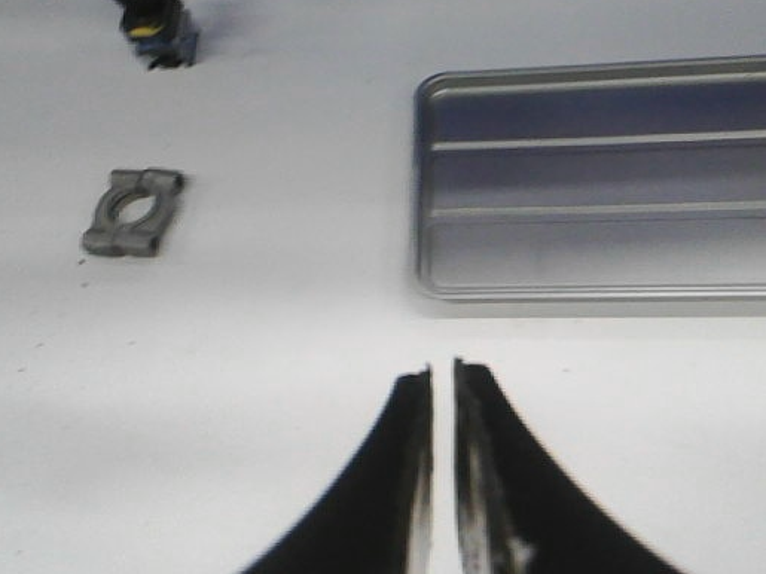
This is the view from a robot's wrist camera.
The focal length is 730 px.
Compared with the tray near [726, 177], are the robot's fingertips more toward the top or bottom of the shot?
The robot's fingertips are nearer the bottom of the shot than the tray near [726, 177].
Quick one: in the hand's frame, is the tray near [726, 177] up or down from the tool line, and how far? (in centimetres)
The gripper should go 3.8 cm down.
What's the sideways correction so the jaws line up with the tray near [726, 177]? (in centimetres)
Roughly 14.5 cm right.
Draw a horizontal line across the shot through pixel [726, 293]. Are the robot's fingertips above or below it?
In the shot, the robot's fingertips are below pixel [726, 293].
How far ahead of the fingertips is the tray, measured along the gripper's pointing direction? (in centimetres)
Estimated 26.0 cm.
